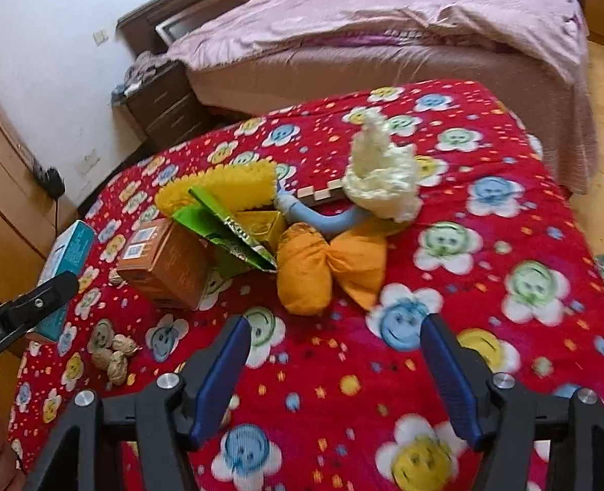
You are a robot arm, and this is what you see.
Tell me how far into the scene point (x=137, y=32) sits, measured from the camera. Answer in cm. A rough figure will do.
149 cm
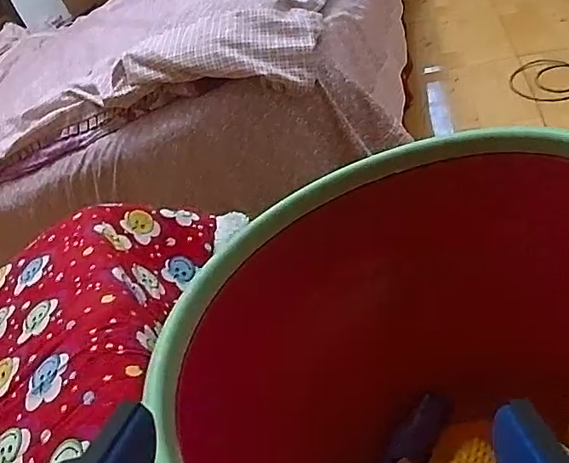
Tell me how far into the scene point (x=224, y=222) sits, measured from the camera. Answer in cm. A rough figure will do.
54 cm
